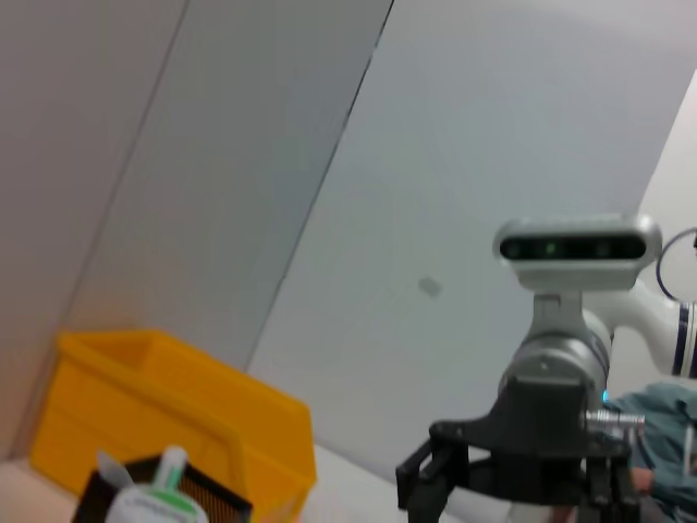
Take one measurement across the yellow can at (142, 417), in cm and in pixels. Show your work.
Actual size ~ 23.4 cm
Edge pixels: (43, 402), (313, 443)
Size in pixels = sqrt((313 - 43)**2 + (443 - 402)**2) = 273 px
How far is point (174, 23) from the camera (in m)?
0.543
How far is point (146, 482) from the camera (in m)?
0.423
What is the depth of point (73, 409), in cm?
54.4
